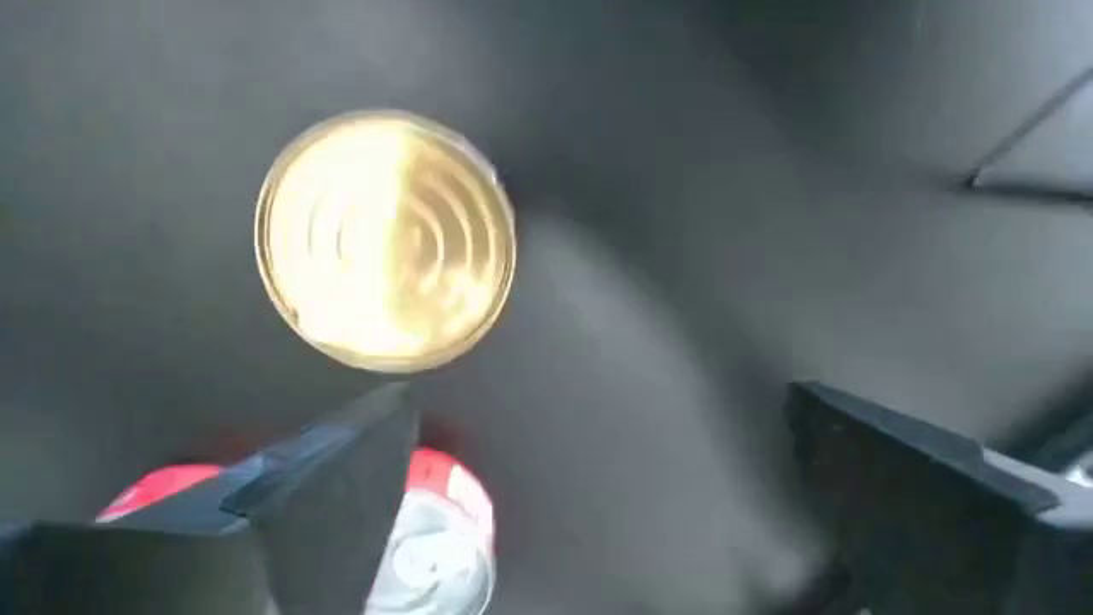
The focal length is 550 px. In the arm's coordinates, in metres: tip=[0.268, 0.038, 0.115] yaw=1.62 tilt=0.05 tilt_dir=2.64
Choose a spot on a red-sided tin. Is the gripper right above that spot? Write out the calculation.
Red-sided tin: pixel (436, 538)
Spot straight below the gripper: (570, 260)
Gap right in the picture ≈ -0.058 m
Gap up in the picture ≈ -0.112 m
Picture right, in the arm's axes = (cos(yaw), sin(yaw)) = (cos(1.62), sin(1.62)) = (-0.049, 0.999)
Picture up, in the arm's axes = (-sin(yaw), cos(yaw)) = (-0.999, -0.049)
Move = gap right × picture right + gap up × picture up = -0.058 × (-0.049, 0.999) + (-0.112) × (-0.999, -0.049) = (0.115, -0.052) m
Target = tip + move = (0.268, 0.038) + (0.115, -0.052) = (0.383, -0.014) m
Distance to move = √(0.115² + (-0.052)²) = 0.126 m
Lined up (within 0.02 m)? 0.126 ≥ 0.02, so no
